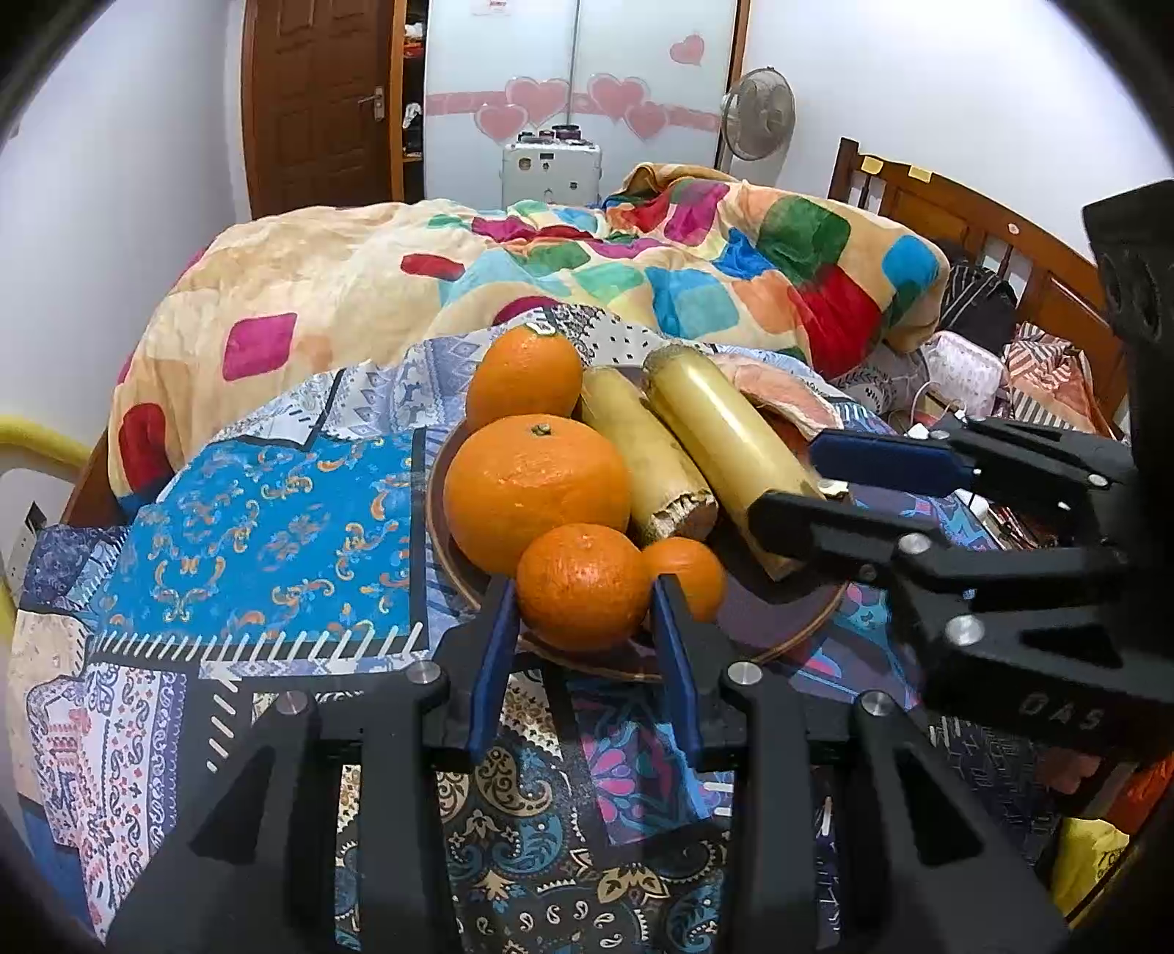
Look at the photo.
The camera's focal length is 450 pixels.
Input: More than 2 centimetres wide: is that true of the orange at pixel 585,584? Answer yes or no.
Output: yes
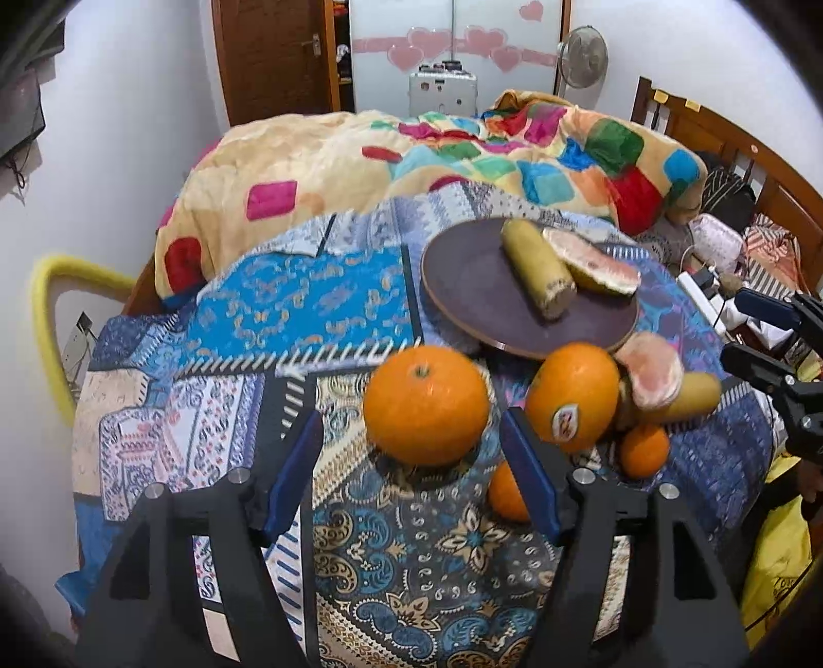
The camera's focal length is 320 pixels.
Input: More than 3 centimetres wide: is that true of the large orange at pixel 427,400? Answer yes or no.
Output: yes
